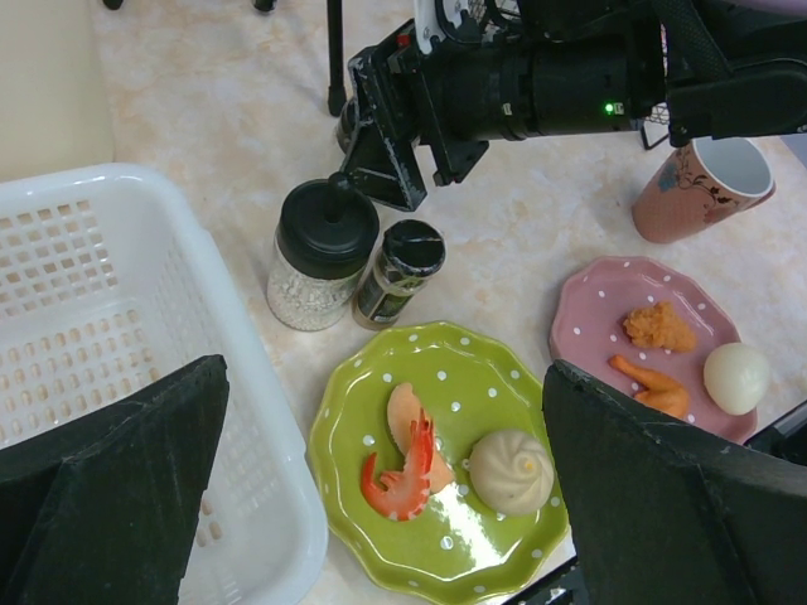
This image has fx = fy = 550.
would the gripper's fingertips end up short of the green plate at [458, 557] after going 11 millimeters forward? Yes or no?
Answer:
Yes
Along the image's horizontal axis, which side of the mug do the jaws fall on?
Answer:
Left
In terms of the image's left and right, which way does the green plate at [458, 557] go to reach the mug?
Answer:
Right
